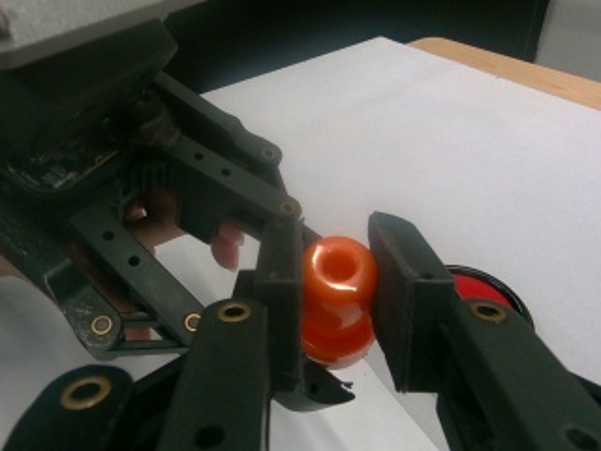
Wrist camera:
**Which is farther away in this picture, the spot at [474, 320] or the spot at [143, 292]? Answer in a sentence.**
The spot at [143, 292], it's more distant.

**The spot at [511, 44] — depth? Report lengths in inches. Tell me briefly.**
About 45.1 inches.

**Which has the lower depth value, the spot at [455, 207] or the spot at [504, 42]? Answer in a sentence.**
Pretty sure it's the spot at [455, 207].

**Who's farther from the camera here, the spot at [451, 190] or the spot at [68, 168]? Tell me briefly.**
Looks like the spot at [451, 190].

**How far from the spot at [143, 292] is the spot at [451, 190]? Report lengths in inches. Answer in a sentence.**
That's roughly 9.7 inches.

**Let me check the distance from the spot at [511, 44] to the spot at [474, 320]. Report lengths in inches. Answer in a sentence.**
That's roughly 52.4 inches.

